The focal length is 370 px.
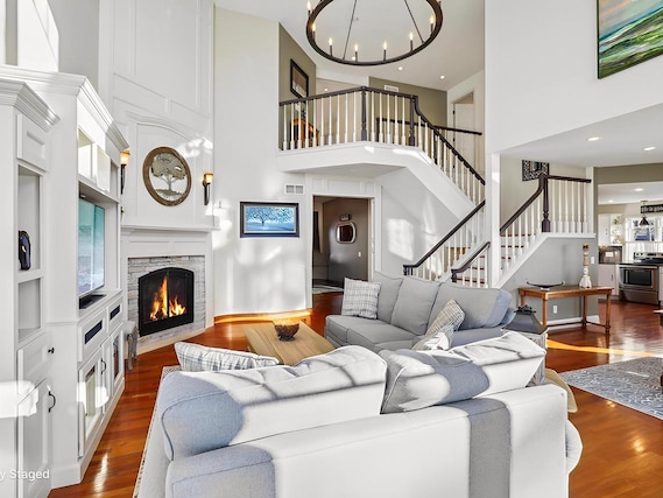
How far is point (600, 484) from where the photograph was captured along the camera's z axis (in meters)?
2.12

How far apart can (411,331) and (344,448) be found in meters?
2.64

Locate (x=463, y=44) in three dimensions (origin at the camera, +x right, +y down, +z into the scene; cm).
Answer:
(257, -400, 730)

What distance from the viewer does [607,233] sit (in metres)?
10.8

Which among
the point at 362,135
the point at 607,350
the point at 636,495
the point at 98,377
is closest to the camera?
the point at 636,495

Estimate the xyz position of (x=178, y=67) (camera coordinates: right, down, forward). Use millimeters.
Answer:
(-2126, -2527, 5000)

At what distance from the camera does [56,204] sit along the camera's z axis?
80.4 inches

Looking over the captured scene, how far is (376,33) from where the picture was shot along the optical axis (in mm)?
6973

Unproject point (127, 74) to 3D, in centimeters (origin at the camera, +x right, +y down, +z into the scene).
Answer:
(-248, -213, 435)

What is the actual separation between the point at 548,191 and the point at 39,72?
6.50 m

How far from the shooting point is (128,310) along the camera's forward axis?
4368mm

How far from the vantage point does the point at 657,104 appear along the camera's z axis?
3.53m

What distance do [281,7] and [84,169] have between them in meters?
5.06

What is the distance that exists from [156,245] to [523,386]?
4.51m

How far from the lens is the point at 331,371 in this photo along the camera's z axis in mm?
1229

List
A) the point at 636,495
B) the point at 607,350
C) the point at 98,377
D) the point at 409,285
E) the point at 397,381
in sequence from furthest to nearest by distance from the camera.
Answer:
the point at 607,350, the point at 409,285, the point at 98,377, the point at 636,495, the point at 397,381

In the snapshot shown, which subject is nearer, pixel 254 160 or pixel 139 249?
pixel 139 249

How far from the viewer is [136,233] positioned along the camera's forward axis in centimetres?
452

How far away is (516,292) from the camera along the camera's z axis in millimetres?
5780

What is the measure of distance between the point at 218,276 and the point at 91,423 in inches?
151

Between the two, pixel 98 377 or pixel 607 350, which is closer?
pixel 98 377

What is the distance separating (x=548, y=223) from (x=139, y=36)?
249 inches

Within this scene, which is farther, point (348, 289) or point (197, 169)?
point (197, 169)
